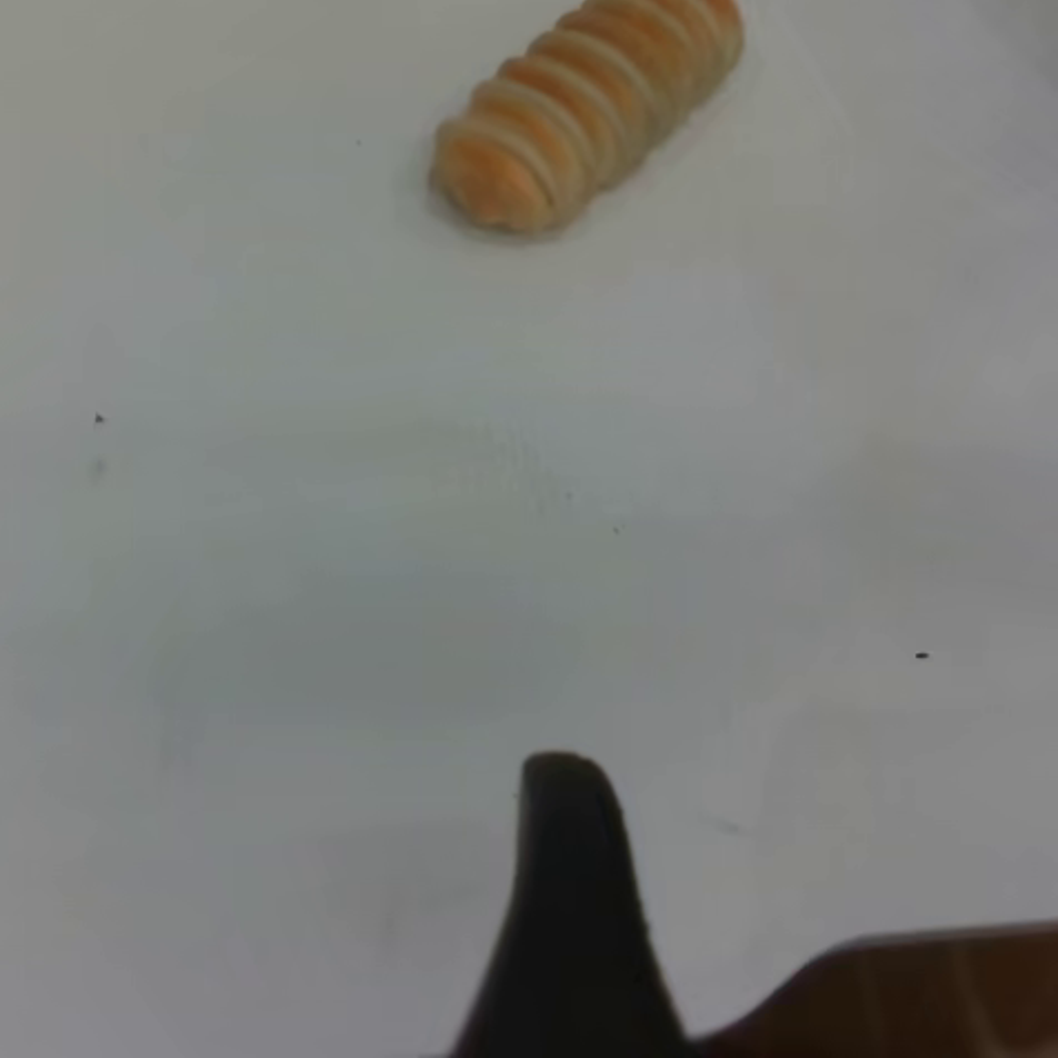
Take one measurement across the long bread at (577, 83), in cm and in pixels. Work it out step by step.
Real size ≈ 6.3 cm
Edges: (537, 38), (644, 158)
Size in pixels = √((644 − 537)² + (158 − 38)²) = 161 px
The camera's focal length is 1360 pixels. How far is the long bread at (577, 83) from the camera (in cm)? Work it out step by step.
Depth = focal length × real size / size in pixels = 1360 × 6.3 / 161 = 53.2 cm
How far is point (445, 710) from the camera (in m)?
0.44
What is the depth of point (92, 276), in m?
0.53
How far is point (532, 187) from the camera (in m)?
0.51
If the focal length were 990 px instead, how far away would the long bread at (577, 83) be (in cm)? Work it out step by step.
Depth = focal length × real size / size in pixels = 990 × 6.3 / 161 = 38.7 cm
